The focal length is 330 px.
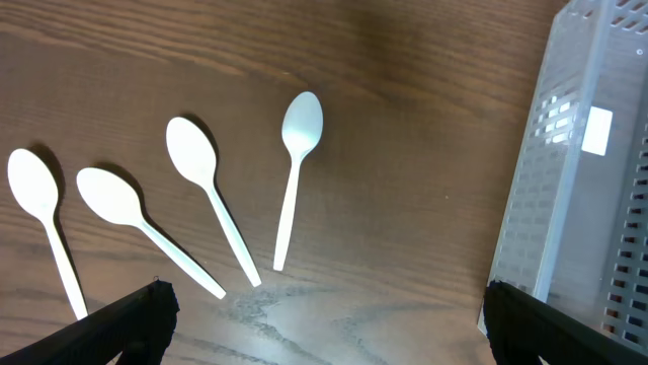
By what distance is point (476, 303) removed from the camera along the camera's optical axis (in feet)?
0.998

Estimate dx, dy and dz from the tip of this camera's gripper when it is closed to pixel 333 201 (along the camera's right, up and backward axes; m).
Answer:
(0.007, 0.017, -0.213)

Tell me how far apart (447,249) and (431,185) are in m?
0.062

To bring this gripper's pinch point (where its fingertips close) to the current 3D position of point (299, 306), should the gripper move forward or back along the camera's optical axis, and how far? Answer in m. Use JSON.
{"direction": "forward", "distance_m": 0.206}

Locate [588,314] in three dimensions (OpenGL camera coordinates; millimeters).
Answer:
(237, -119, -294)

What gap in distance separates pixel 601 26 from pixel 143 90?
38.9cm

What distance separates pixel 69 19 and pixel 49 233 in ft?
0.675

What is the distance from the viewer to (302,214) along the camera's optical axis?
307 millimetres

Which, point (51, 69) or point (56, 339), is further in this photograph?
point (51, 69)

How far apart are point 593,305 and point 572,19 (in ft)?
0.842

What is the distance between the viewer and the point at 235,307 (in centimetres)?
30.0

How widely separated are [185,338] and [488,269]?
286 millimetres

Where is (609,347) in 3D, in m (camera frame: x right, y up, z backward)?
(0.051, -0.030, -0.059)

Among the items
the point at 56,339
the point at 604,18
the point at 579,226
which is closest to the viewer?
the point at 56,339

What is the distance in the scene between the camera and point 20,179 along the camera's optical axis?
0.295 m

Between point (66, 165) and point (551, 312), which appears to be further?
point (66, 165)

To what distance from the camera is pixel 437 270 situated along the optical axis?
0.306 m

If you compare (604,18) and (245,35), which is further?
(245,35)

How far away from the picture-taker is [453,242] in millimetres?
308

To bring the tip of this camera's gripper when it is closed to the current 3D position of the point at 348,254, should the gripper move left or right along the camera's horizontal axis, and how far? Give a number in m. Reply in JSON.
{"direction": "right", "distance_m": 0.021}

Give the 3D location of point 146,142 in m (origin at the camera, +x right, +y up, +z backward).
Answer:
(-0.170, 0.038, -0.309)

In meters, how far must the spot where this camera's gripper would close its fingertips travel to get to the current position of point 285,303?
0.223

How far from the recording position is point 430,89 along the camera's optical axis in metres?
0.318

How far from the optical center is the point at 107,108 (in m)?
0.310

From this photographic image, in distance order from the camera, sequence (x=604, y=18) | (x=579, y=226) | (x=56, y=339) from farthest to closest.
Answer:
(x=579, y=226)
(x=604, y=18)
(x=56, y=339)

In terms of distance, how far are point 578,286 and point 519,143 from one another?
14.0 cm

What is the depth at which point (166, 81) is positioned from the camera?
0.313 m
